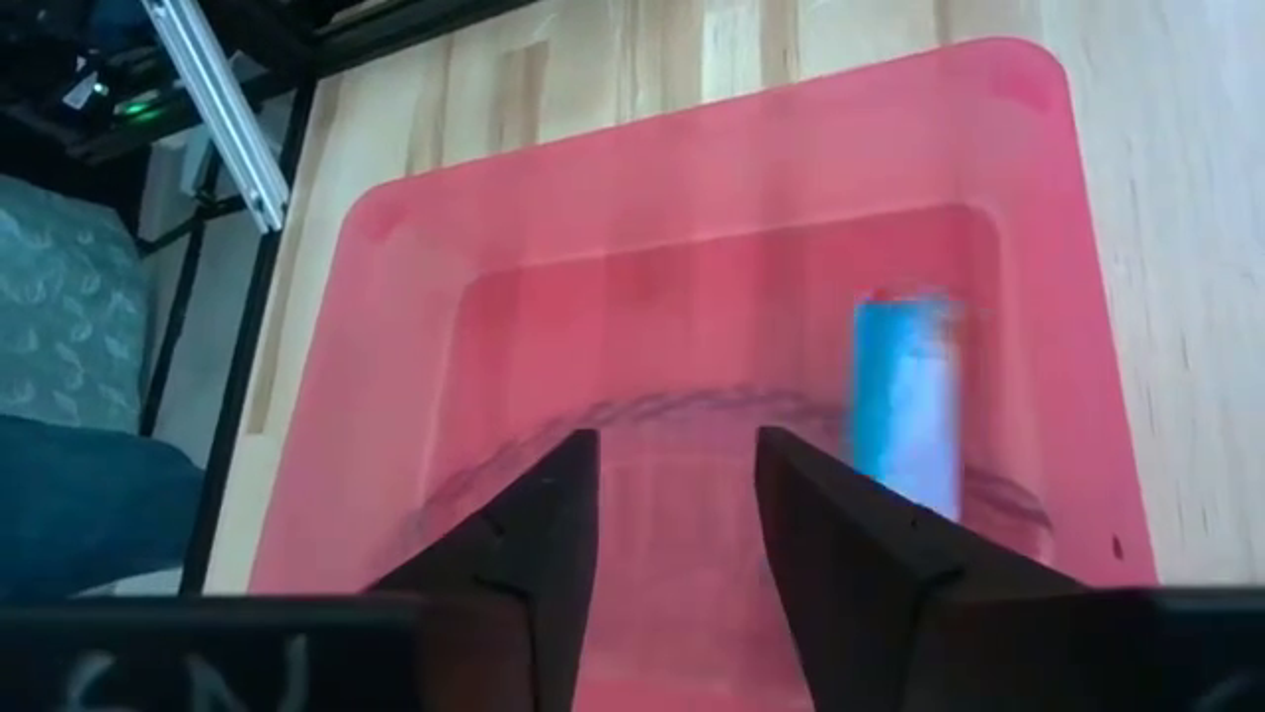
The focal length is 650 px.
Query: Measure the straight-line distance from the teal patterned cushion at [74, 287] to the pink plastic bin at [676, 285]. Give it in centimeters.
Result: Approx. 219.6 cm.
